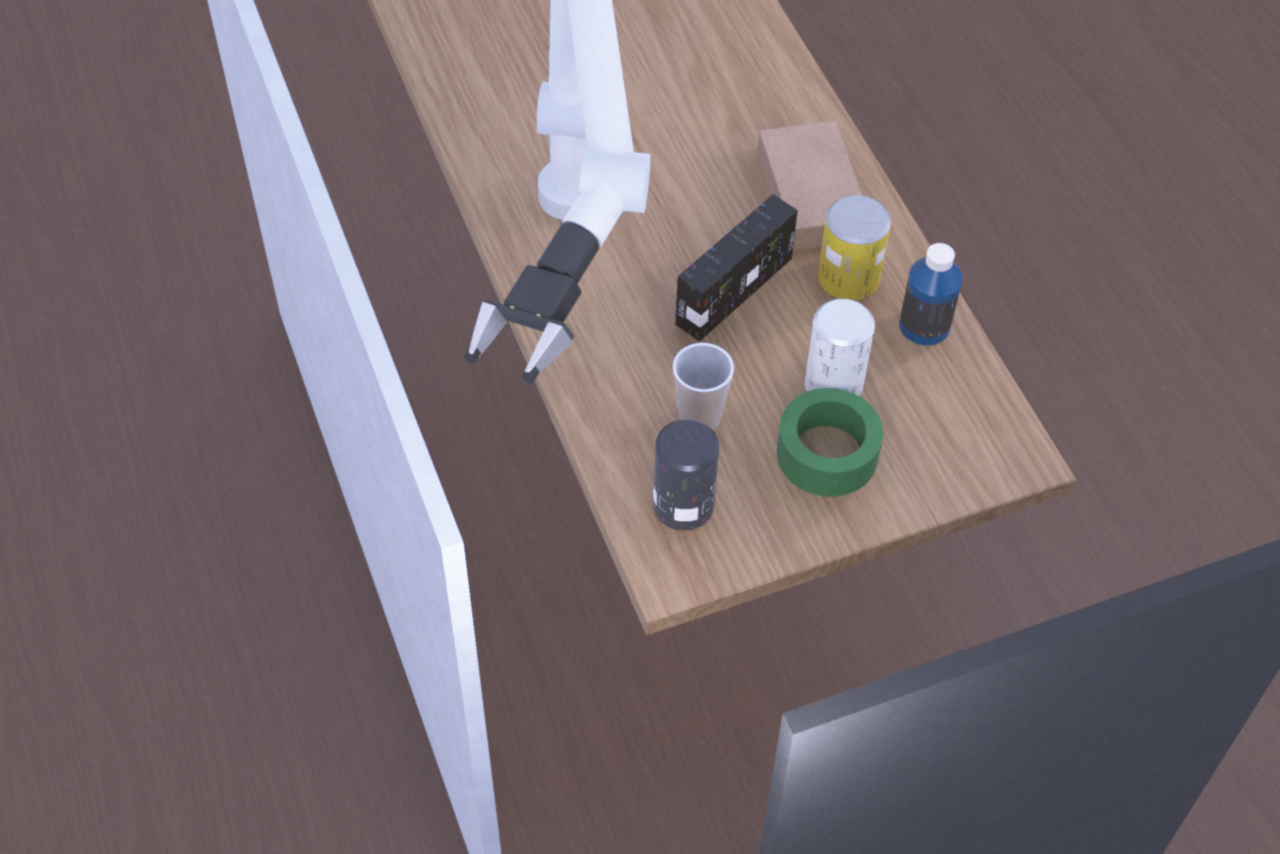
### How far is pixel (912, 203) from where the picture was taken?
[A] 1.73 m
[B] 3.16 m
B

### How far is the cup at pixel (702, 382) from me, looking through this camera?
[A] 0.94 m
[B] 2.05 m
B

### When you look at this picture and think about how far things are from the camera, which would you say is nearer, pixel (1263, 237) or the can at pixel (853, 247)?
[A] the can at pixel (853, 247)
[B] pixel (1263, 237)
A

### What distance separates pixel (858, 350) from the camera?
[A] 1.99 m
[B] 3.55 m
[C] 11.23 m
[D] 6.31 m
A

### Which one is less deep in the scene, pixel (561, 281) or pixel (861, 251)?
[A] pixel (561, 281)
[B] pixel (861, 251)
A

